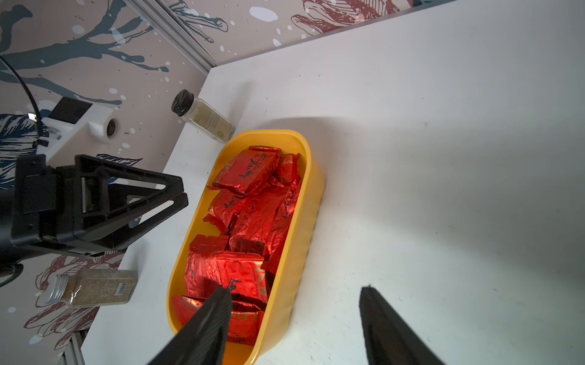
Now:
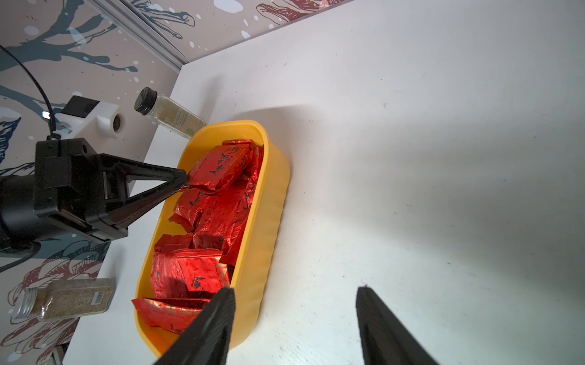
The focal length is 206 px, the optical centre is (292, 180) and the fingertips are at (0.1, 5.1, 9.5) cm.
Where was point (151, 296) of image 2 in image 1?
[186, 294]
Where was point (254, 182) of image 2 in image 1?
[294, 192]
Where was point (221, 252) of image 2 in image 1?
[262, 258]
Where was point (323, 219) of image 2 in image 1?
[359, 230]
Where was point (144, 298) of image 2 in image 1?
[182, 295]
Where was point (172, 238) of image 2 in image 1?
[207, 239]
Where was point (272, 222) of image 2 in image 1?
[306, 232]
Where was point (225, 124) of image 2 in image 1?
[265, 132]
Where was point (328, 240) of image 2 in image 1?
[363, 253]
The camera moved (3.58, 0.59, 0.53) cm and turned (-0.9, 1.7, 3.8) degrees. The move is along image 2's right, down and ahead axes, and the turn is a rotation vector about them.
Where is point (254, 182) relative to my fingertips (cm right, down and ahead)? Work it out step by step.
Match in image 1: (294, 192)
Lens distortion: small
Corrected for the turn = (294, 192) rotated by (0.9, -1.7, -3.8) degrees = (289, 189)
Shift in x = 289 − 254 = 35 px
Pixels from centre = 289 − 292 = -3 px
Depth = (focal length × move right − pixels from centre × move ahead) ÷ shift = (206 × 3.58 − (-3) × 0.53) ÷ 35 = (737.48 − (-1.59)) ÷ 35 = 739.07 ÷ 35 = 21.1 cm
Right of the camera = (x − centre x) × depth ÷ focal length = (254 − 292) × 21.1 ÷ 206 = -3.9 cm
Down from the camera = (y − centre y) × depth ÷ focal length = (182 − 180) × 21.1 ÷ 206 = 0.2 cm
From the fingertips = (right, down, depth) − fingertips = (-3.9, 0.2, 21.1) − (0.1, 5.1, 9.5) = (-4.0, -4.9, 11.6) cm
Between the fingers? no
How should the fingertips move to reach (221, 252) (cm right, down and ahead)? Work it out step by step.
Match in image 1: (262, 258)
Lens distortion: small
Corrected for the turn = (262, 258) rotated by (0.9, -1.7, -3.8) degrees = (261, 257)
Shift in x = 261 − 221 = 40 px
Pixels from centre = 261 − 292 = -31 px
Depth = (focal length × move right − pixels from centre × move ahead) ÷ shift = (206 × 3.58 − (-31) × 0.53) ÷ 40 = (737.48 − (-16.43)) ÷ 40 = 753.91 ÷ 40 = 18.8 cm
Right of the camera ≈ -6.6 cm
Down from the camera ≈ 6.2 cm
From the fingertips = (right, down, depth) − fingertips = (-6.6, 6.2, 18.8) − (0.1, 5.1, 9.5) = (-6.7, 1.1, 9.3) cm
Between the fingers? no
